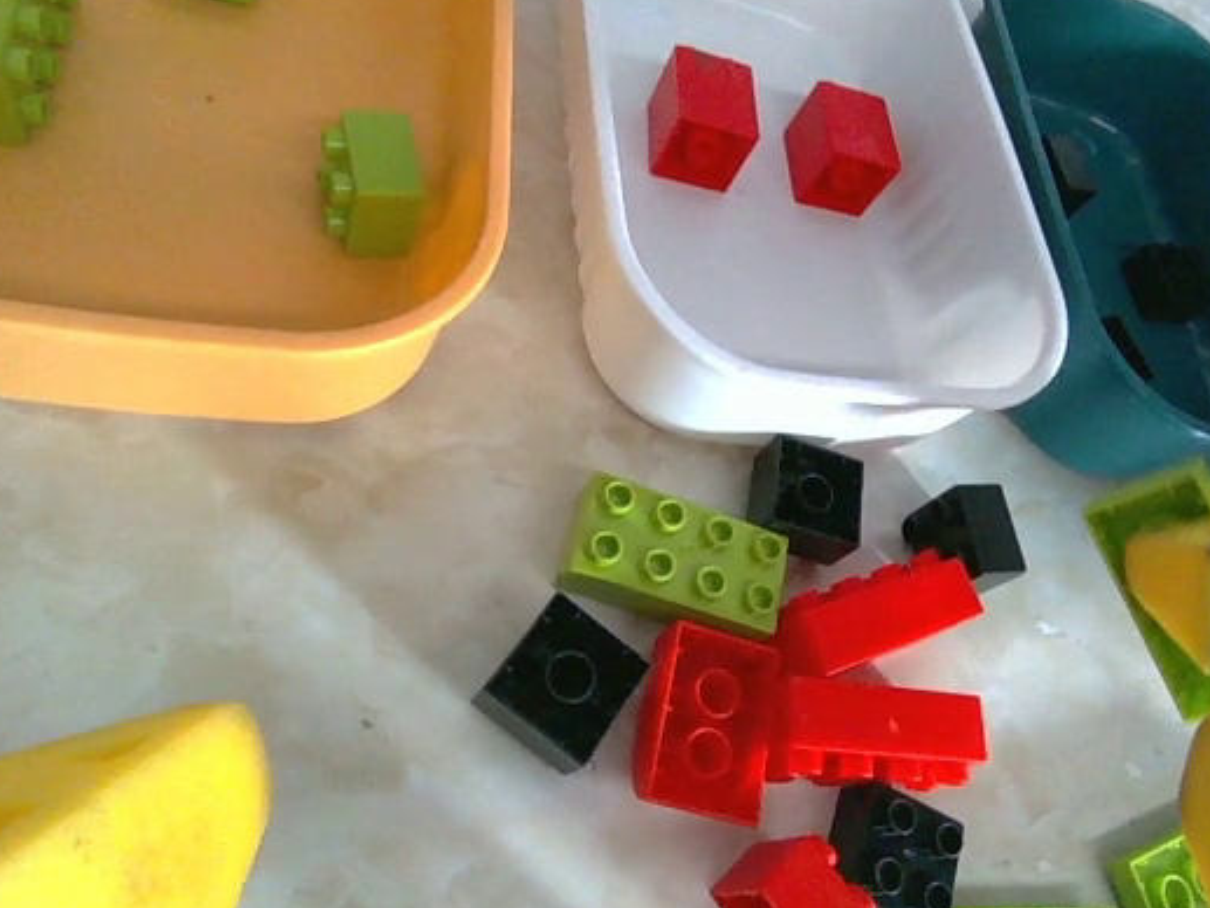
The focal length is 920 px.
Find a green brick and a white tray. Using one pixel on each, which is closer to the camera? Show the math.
Green brick: at (647, 553), depth ≈ 25.8 cm
White tray: at (750, 314), depth ≈ 33.9 cm
Compare the depths: 25.8 < 33.9
Answer: green brick
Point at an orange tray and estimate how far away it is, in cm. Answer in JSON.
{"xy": [167, 279], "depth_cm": 25.7}
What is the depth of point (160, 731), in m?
0.08
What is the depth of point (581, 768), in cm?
24.6
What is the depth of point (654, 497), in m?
0.27
